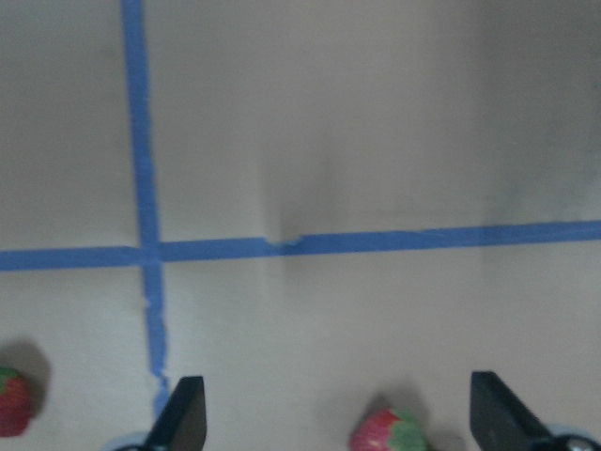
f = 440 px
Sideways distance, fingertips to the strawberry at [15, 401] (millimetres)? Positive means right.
-142

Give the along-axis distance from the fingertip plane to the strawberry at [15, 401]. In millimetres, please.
32

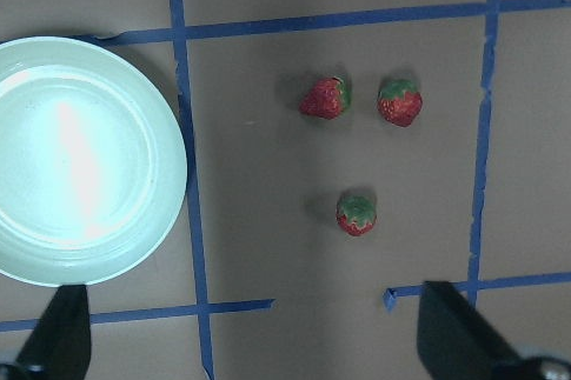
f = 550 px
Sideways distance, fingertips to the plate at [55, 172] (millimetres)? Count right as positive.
-142

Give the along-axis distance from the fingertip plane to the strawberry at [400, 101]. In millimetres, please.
263

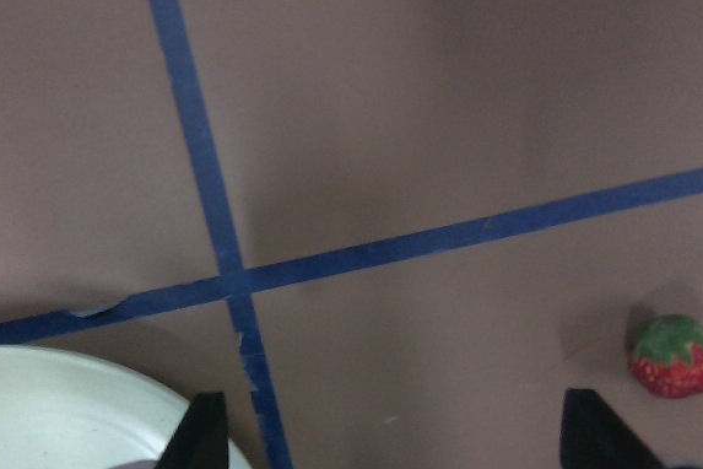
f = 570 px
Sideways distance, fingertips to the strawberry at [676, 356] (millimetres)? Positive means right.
+110

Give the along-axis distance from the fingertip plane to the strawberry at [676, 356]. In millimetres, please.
60

